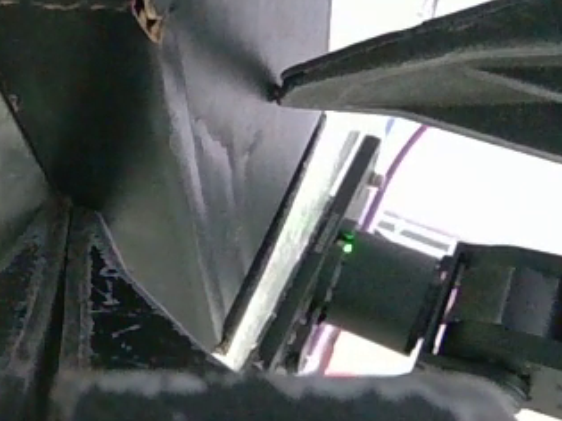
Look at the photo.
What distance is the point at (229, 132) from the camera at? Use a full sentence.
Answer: From the viewpoint of this photo, the point at (229, 132) is 14.3 cm away.
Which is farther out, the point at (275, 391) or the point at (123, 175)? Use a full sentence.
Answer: As for the point at (275, 391) and the point at (123, 175), the farther away is the point at (123, 175).
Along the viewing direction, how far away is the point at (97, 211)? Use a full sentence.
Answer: The distance between the lens and the point at (97, 211) is 14.0 cm.
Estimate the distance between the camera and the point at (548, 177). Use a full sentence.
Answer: The estimated depth of the point at (548, 177) from the camera is 77.7 cm.
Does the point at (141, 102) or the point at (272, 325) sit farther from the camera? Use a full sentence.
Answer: In terms of distance to the camera, between the point at (141, 102) and the point at (272, 325) the larger belongs to the point at (272, 325).
